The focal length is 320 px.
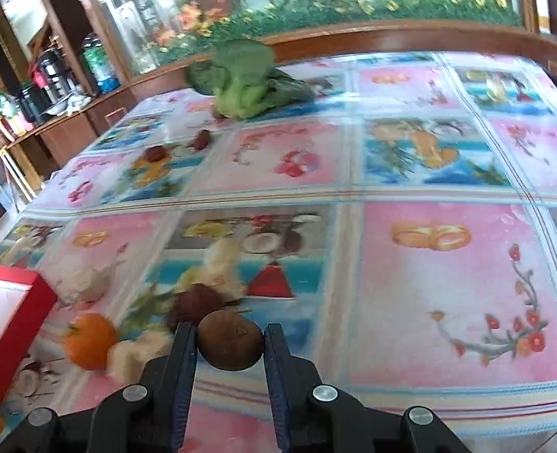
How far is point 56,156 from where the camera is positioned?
1408 millimetres

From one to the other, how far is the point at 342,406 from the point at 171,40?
56.77 inches

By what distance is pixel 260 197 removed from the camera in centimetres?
24.9

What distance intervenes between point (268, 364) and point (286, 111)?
336 mm

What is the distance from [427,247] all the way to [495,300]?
0.172 ft

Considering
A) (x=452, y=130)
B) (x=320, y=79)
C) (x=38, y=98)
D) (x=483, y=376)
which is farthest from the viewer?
(x=38, y=98)

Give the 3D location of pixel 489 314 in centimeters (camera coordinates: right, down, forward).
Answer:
(11.0, 4.1, 13.4)

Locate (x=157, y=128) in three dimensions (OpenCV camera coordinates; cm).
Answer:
(-18.3, -15.6, 45.8)

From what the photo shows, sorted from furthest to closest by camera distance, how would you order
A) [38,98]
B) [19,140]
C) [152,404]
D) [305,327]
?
[19,140], [38,98], [305,327], [152,404]

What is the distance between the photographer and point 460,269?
15.8 cm

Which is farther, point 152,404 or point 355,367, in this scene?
point 355,367

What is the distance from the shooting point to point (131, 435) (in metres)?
0.057

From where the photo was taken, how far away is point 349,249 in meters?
0.188

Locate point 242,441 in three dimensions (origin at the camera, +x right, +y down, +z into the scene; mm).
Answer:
(-13, 93, 115)

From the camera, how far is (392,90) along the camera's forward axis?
359mm

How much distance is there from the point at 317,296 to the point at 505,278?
110 millimetres

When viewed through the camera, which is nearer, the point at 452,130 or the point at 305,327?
the point at 305,327

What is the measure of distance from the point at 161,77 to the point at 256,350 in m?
1.382

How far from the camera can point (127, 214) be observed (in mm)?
282

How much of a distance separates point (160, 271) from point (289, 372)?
151 mm

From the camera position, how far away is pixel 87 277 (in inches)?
7.74

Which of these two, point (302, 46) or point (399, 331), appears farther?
point (302, 46)

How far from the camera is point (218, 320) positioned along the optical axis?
0.373 ft
